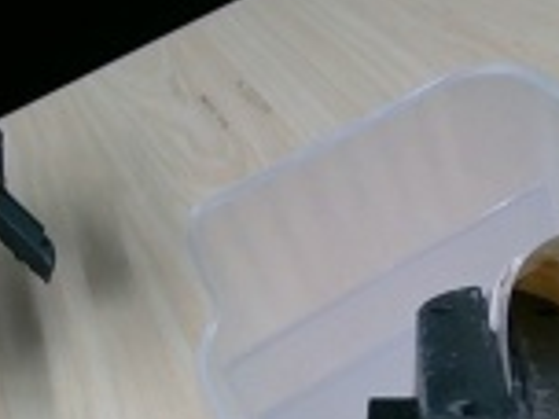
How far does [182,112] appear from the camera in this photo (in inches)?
20.70

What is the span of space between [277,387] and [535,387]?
0.188m

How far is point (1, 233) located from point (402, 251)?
186 millimetres

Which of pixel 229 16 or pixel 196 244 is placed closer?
pixel 196 244

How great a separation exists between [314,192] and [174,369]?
0.119 meters

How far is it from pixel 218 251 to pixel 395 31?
0.287 metres

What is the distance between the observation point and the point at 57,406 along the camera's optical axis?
0.358 metres

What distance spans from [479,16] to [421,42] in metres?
0.040

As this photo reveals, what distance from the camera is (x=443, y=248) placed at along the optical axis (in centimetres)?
25.8

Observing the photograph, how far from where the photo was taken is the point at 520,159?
27.5 centimetres

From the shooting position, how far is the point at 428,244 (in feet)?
0.974

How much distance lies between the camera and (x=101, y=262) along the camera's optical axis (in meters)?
0.431

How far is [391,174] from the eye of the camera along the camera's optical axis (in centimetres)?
28.3

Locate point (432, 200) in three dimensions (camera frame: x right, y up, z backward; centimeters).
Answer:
(5.6, 0.3, -29.1)

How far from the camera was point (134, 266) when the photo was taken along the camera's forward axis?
41.7cm

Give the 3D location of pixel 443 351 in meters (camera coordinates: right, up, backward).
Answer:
(0.019, -0.016, -0.088)

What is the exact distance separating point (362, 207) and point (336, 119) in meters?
0.180

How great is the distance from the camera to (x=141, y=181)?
479mm

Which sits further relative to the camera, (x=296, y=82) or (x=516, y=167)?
(x=296, y=82)

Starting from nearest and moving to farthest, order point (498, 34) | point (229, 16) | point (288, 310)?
1. point (288, 310)
2. point (498, 34)
3. point (229, 16)

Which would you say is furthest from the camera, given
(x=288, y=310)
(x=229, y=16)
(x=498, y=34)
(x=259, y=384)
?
(x=229, y=16)

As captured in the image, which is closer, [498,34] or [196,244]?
[196,244]

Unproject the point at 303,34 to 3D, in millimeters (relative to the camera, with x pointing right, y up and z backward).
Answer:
(18, 115, -550)
